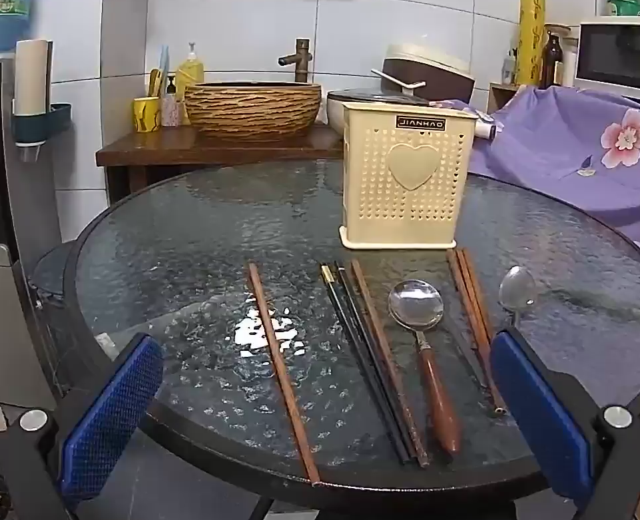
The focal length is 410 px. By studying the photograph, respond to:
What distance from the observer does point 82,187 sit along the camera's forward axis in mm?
979

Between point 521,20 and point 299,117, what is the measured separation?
944 mm

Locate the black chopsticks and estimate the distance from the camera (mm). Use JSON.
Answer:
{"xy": [365, 361], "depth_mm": 284}

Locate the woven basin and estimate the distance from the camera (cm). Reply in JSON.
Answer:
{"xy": [252, 108], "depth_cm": 93.2}

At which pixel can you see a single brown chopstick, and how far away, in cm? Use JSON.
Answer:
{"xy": [281, 371], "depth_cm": 27.1}

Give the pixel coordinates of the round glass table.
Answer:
(168, 246)

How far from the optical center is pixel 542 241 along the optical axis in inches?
19.70

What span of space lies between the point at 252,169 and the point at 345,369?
575 mm

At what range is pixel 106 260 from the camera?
15.82 inches

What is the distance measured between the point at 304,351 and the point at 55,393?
101.2 cm

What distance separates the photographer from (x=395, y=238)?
17.95 inches

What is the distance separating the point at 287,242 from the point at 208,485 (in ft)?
2.335

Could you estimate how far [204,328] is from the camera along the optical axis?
0.314 metres

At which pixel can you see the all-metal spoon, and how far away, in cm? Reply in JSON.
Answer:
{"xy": [517, 290], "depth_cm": 35.1}

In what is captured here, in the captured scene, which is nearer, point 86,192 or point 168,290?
point 168,290

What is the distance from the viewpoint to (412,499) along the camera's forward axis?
18.3cm

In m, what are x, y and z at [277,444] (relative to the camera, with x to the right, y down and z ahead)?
(-0.024, 0.105, 0.215)

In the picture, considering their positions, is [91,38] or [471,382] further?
[91,38]

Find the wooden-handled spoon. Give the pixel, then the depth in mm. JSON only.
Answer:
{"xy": [424, 347], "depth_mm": 290}

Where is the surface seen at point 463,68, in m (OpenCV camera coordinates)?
(0.475, -0.619, 1.176)

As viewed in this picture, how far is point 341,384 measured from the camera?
266 mm

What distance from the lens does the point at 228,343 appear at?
29.9 cm

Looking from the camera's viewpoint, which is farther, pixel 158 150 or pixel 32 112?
pixel 158 150
